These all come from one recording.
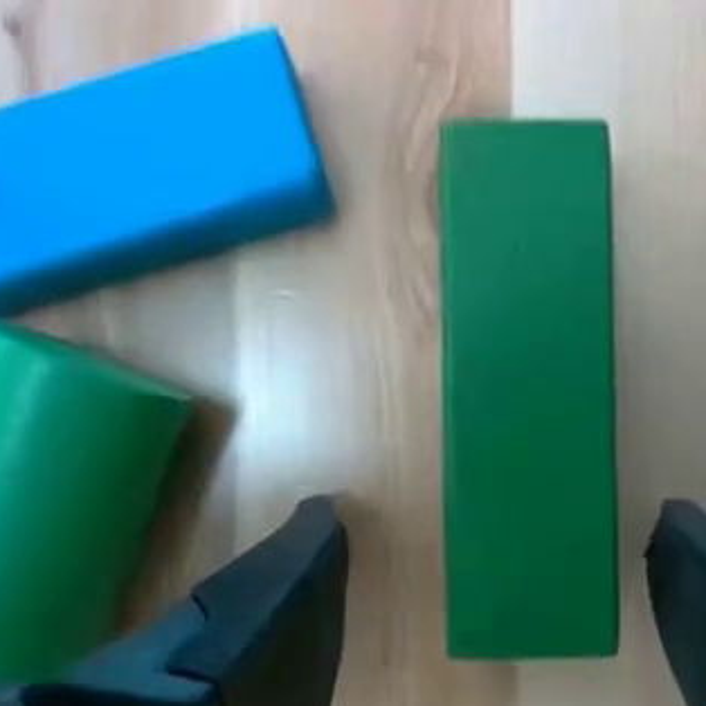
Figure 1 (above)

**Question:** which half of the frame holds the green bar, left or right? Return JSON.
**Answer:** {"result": "left"}

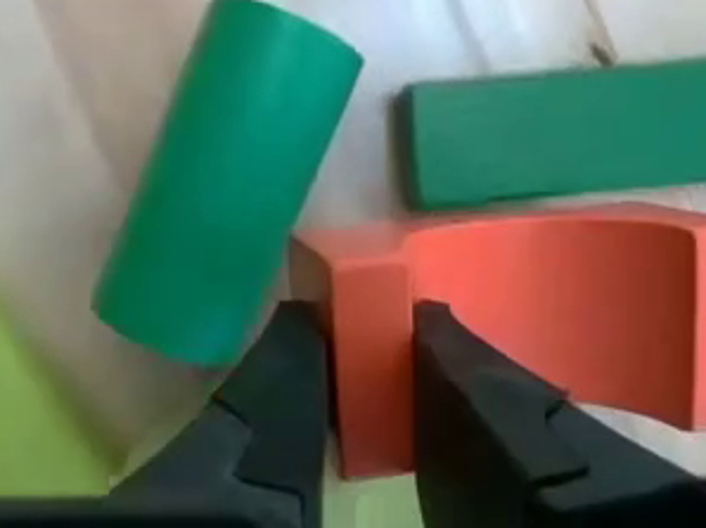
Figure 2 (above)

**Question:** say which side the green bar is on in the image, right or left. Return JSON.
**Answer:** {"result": "right"}

